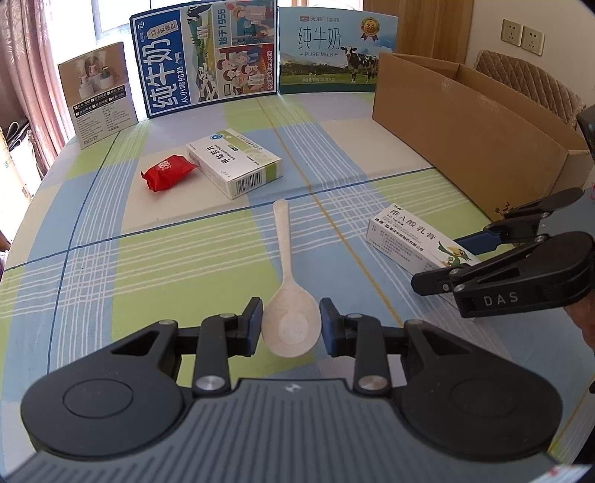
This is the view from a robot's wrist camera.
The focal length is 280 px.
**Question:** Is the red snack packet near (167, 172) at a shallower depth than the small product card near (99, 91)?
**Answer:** Yes

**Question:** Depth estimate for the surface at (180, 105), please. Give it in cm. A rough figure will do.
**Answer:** 48 cm or so.

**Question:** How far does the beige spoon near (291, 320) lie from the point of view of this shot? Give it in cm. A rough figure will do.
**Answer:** Looks like 16 cm.

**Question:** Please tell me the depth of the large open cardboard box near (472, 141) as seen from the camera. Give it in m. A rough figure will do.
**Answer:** It's roughly 0.26 m from the lens.

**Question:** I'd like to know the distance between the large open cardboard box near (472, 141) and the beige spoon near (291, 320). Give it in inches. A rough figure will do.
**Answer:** About 11 in, straight-line.

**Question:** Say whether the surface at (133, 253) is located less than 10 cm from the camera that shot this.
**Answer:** No

